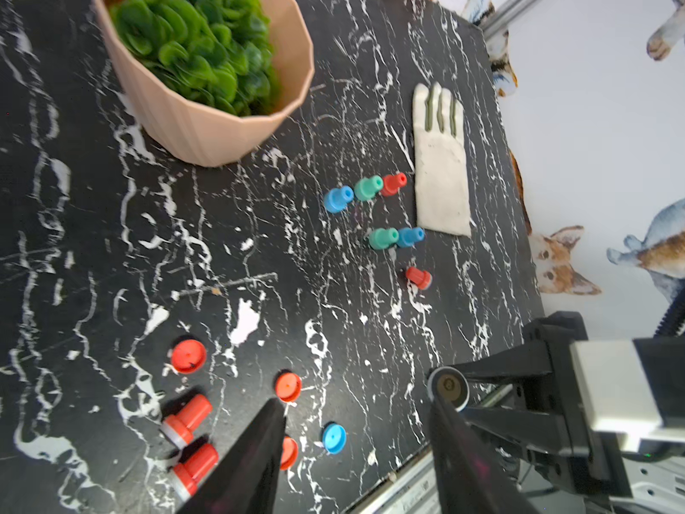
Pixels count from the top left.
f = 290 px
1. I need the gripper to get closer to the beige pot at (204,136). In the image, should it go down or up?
Up.
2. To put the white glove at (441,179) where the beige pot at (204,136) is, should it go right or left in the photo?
Left.
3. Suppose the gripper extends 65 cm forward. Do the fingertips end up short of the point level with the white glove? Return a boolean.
False
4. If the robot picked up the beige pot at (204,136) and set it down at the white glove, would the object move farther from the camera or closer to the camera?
Farther.
